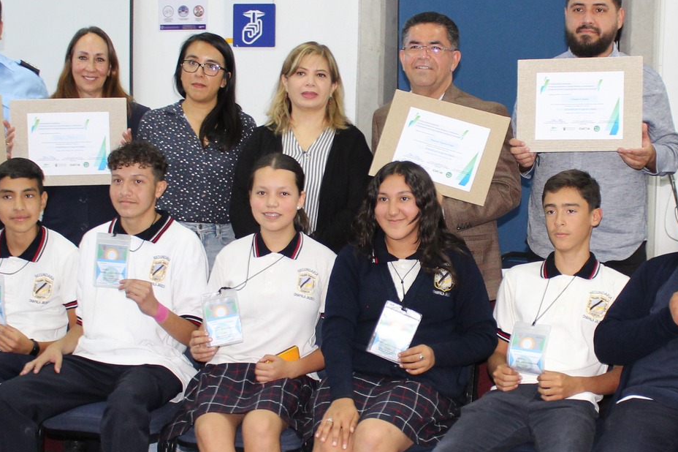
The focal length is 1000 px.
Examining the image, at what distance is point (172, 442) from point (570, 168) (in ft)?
5.14

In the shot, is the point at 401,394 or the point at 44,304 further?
the point at 44,304

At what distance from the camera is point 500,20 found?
5.59 meters

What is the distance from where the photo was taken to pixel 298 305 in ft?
10.4

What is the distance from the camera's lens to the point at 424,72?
11.4ft

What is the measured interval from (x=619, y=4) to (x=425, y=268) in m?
1.20

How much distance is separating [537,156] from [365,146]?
0.60 metres

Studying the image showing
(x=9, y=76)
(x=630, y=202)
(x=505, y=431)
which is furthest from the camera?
(x=9, y=76)

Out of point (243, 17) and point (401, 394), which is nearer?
point (401, 394)

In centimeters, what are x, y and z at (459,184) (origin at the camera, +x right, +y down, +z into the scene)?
(40, -13, 326)

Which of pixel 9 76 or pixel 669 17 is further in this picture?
pixel 669 17

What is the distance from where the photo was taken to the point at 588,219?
2.97 meters

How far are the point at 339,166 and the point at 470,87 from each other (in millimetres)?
2376

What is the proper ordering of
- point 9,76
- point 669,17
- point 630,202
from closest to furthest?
point 630,202, point 9,76, point 669,17

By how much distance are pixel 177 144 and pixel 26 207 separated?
0.56 meters

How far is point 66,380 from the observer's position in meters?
3.21

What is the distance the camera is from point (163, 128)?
3716mm

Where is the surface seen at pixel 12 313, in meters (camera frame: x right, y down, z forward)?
(-1.10, 0.30, 3.50)

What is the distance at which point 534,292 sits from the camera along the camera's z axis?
9.94ft

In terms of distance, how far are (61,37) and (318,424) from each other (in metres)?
4.15

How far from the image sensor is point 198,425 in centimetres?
297

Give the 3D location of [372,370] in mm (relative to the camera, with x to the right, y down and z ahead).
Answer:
(104, 442, 3067)

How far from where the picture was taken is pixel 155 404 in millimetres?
3155
